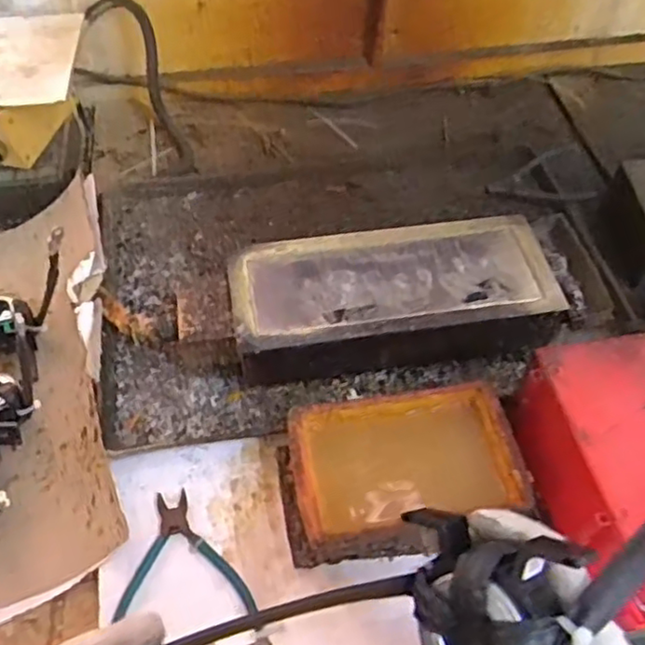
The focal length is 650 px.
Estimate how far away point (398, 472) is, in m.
0.566
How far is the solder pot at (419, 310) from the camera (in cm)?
71.6
